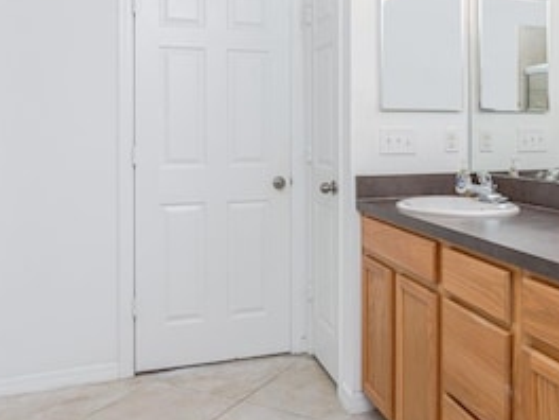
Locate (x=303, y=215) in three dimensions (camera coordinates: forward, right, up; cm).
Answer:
(292, 15, -2)

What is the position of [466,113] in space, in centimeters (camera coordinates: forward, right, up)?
(232, 82, 42)

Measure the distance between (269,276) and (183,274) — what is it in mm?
415

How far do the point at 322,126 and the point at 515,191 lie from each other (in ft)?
3.01

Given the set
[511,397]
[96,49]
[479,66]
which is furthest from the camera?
[96,49]

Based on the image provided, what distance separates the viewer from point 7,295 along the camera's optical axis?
9.07ft

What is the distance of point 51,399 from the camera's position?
2.72 m

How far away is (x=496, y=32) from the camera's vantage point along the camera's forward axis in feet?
7.04

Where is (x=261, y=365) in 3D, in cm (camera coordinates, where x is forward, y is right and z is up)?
(289, -5, -74)

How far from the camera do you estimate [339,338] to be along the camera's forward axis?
7.93 ft

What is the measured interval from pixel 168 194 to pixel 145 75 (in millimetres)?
566

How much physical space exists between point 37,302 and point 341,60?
1.72 meters

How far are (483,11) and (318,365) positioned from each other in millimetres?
1818

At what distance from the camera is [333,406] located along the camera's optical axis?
95.5 inches

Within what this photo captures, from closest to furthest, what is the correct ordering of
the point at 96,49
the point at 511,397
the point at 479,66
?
1. the point at 511,397
2. the point at 479,66
3. the point at 96,49

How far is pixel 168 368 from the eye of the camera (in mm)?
2911

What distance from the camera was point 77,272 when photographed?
9.21 feet

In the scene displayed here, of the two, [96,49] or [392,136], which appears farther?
[96,49]

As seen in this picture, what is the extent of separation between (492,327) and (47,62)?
7.29ft

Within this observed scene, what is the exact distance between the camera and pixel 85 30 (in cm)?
267

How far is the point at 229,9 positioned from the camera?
275 centimetres

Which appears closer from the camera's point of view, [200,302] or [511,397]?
[511,397]

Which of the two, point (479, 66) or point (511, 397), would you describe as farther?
point (479, 66)
